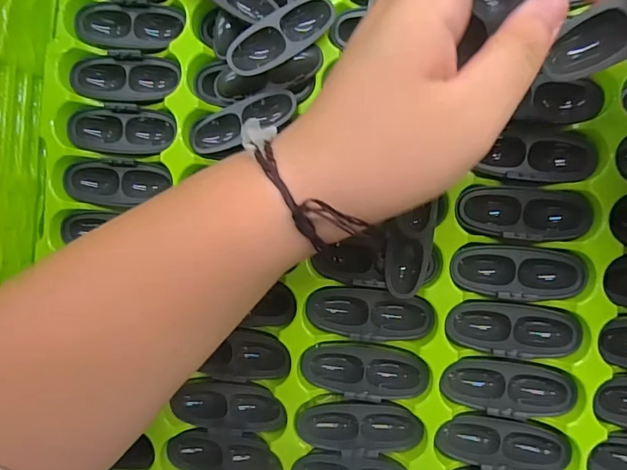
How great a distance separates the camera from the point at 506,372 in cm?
23.9

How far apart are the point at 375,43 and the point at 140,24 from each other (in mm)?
179

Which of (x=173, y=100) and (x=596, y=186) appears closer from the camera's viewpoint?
(x=596, y=186)

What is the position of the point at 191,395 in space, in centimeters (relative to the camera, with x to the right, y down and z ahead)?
(-7.2, 9.4, 26.0)

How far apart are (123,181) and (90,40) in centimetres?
8.8

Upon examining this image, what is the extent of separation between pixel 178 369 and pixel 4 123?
16.9cm

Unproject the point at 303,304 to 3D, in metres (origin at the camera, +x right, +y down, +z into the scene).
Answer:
(-0.005, 0.038, 0.245)

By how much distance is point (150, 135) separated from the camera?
26.1 cm

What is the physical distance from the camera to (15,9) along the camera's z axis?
0.804 feet

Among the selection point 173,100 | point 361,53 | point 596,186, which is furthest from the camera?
point 173,100

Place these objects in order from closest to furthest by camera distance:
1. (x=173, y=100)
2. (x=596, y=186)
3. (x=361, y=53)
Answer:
(x=361, y=53), (x=596, y=186), (x=173, y=100)

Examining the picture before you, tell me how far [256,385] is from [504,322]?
143mm

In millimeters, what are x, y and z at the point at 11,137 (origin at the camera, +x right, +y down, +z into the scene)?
(-171, -56, 252)

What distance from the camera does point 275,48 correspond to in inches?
9.02

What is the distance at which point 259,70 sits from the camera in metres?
0.228

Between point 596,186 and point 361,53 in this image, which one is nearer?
point 361,53

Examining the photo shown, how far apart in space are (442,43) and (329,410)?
0.195m

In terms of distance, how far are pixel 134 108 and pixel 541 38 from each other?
0.684ft

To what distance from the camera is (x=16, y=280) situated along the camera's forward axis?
0.194 meters

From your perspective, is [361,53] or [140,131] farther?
[140,131]

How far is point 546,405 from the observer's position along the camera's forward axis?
9.19 inches

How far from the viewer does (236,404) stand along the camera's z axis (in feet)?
0.846

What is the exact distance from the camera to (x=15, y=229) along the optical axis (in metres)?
0.256
